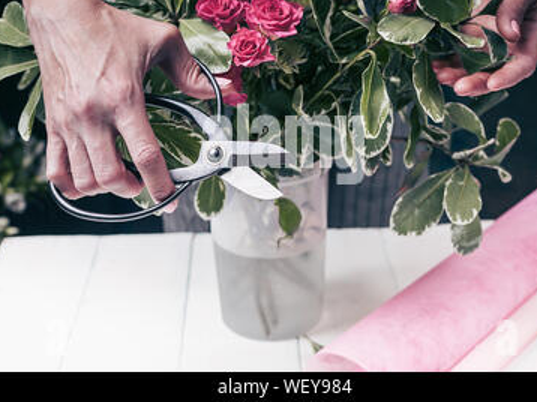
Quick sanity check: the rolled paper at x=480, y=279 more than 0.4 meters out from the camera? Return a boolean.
true

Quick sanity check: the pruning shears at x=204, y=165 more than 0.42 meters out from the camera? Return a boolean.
true

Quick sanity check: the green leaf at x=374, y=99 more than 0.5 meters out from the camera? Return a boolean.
true

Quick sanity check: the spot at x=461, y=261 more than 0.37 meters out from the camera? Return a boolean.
true

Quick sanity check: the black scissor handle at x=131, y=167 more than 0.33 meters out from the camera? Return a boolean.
true

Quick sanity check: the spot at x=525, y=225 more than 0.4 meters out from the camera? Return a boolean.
true

